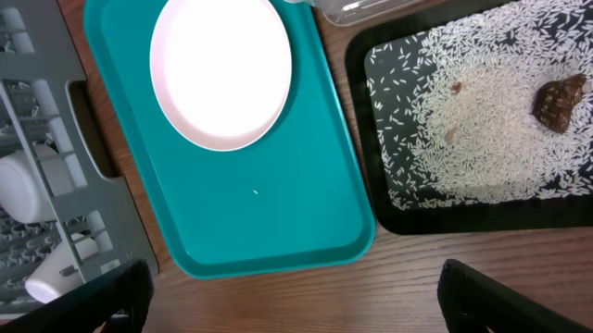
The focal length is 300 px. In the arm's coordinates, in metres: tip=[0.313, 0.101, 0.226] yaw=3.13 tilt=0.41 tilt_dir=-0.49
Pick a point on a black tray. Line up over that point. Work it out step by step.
Black tray: at (552, 213)
Where the gripper would land: (377, 148)
Offset right in the image ≈ 0.151 m
Offset up in the image ≈ -0.044 m
Image right, in the arm's axes = (cos(yaw), sin(yaw)) = (cos(3.13), sin(3.13)) = (-1.000, 0.012)
Image up, in the arm's axes = (-sin(yaw), cos(yaw)) = (-0.012, -1.000)
Move = offset right × image right + offset up × image up = 0.151 × (-1.000, 0.012) + (-0.044) × (-0.012, -1.000) = (-0.150, 0.046) m
New position = tip + move = (0.313, 0.101) + (-0.150, 0.046) = (0.163, 0.147) m
Length of the move = √((-0.150)² + 0.046²) = 0.157 m
Already lined up (within 0.02 m)? 0.157 ≥ 0.02, so no
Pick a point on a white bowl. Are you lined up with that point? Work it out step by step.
White bowl: at (220, 58)
Where the gripper would land: (377, 148)
Offset right in the image ≈ -0.180 m
Offset up in the image ≈ 0.091 m
Image right, in the arm's axes = (cos(yaw), sin(yaw)) = (cos(3.13), sin(3.13)) = (-1.000, 0.012)
Image up, in the arm's axes = (-sin(yaw), cos(yaw)) = (-0.012, -1.000)
Move = offset right × image right + offset up × image up = -0.180 × (-1.000, 0.012) + 0.091 × (-0.012, -1.000) = (0.179, -0.093) m
New position = tip + move = (0.313, 0.101) + (0.179, -0.093) = (0.492, 0.008) m
Length of the move = √(0.179² + (-0.093)²) = 0.202 m
Lined up (within 0.02 m)? 0.202 ≥ 0.02, so no
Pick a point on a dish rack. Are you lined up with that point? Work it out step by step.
Dish rack: at (46, 118)
Where the gripper would land: (377, 148)
Offset right in the image ≈ -0.411 m
Offset up in the image ≈ 0.019 m
Image right, in the arm's axes = (cos(yaw), sin(yaw)) = (cos(3.13), sin(3.13)) = (-1.000, 0.012)
Image up, in the arm's axes = (-sin(yaw), cos(yaw)) = (-0.012, -1.000)
Move = offset right × image right + offset up × image up = -0.411 × (-1.000, 0.012) + 0.019 × (-0.012, -1.000) = (0.411, -0.024) m
New position = tip + move = (0.313, 0.101) + (0.411, -0.024) = (0.724, 0.077) m
Length of the move = √(0.411² + (-0.024)²) = 0.412 m
Lined up (within 0.02 m)? 0.412 ≥ 0.02, so no
